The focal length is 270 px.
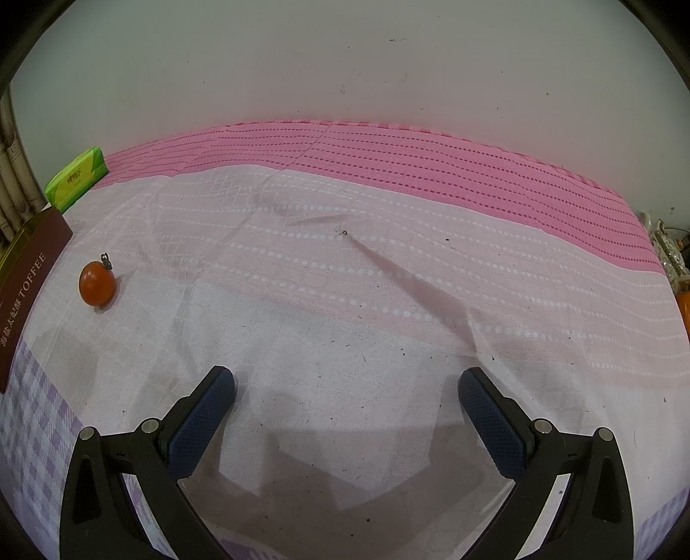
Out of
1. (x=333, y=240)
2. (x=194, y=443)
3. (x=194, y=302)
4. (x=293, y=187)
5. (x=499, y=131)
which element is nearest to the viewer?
(x=194, y=443)

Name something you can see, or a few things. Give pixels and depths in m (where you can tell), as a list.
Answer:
- green tissue pack (77, 180)
- pink-and-white tablecloth (388, 258): 0.142 m

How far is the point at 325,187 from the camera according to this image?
7.61 inches

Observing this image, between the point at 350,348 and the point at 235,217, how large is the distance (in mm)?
127

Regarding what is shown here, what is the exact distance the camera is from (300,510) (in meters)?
0.077

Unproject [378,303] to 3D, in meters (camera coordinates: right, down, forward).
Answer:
(0.016, 0.005, 0.132)

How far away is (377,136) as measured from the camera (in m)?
0.261

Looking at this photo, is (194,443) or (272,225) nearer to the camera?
(194,443)

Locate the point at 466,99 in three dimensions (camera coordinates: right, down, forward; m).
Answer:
(0.144, -0.230, 0.231)

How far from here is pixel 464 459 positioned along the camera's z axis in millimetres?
87

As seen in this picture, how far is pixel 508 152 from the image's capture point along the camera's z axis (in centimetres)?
25.5

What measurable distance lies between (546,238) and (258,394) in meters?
0.233

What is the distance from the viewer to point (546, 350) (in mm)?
114

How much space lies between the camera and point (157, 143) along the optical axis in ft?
1.077

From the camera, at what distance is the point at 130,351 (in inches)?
4.53

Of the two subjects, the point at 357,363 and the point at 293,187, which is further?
the point at 293,187

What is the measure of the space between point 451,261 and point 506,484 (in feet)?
0.414

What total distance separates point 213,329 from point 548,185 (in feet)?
1.121
